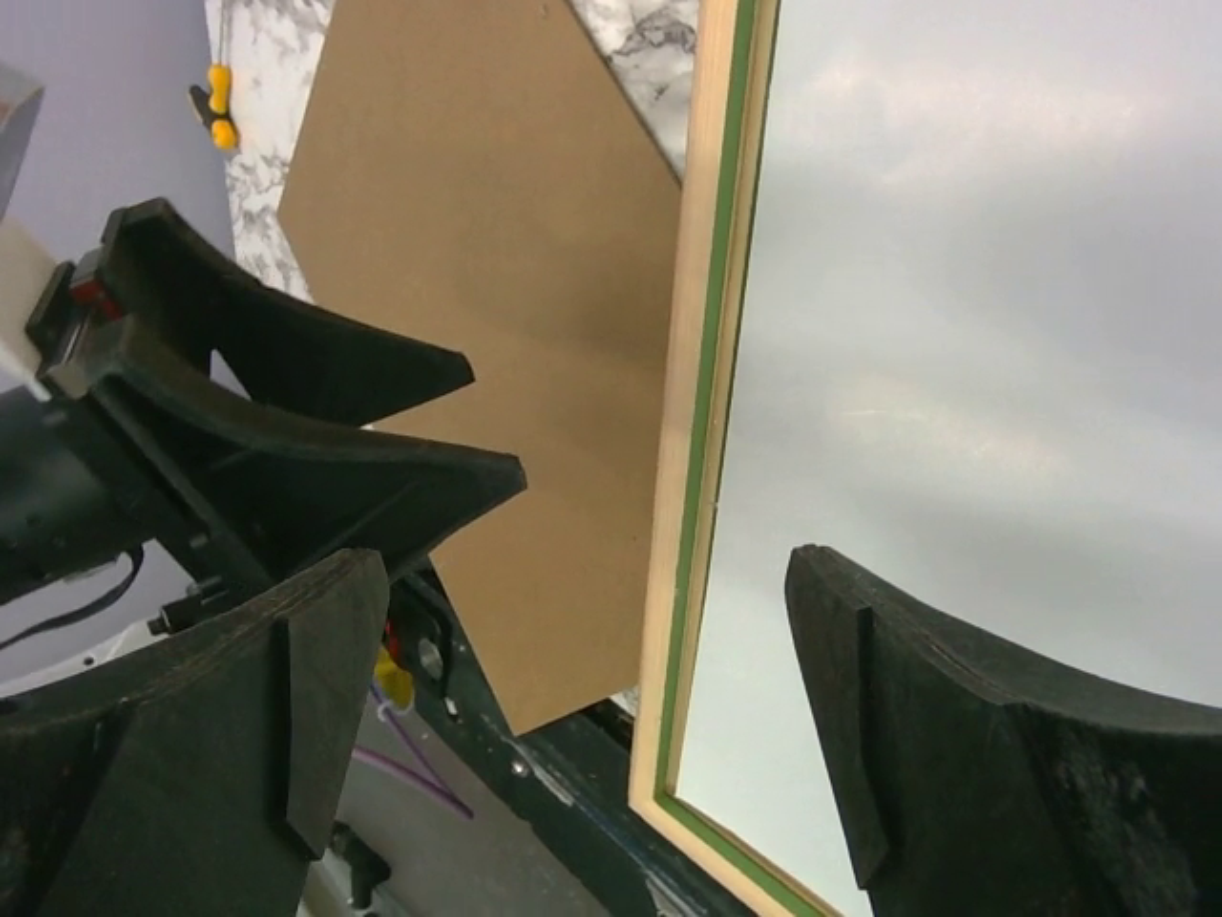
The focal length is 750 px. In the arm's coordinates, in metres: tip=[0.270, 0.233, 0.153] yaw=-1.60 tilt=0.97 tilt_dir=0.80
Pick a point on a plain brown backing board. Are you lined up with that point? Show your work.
Plain brown backing board: at (482, 201)
Going straight down, the gripper lands at: (910, 438)
Error right in the picture ≈ -0.226 m
Error up in the picture ≈ 0.082 m
Picture right, in the arm's axes = (cos(yaw), sin(yaw)) = (cos(-1.60), sin(-1.60)) = (-0.029, -1.000)
Picture up, in the arm's axes = (-sin(yaw), cos(yaw)) = (1.000, -0.029)
Move = error right × picture right + error up × picture up = -0.226 × (-0.029, -1.000) + 0.082 × (1.000, -0.029) = (0.089, 0.224) m
Goal = tip + move = (0.270, 0.233) + (0.089, 0.224) = (0.359, 0.457) m
Length of the move = √(0.089² + 0.224²) = 0.241 m
Lined up (within 0.02 m)? 0.241 ≥ 0.02, so no
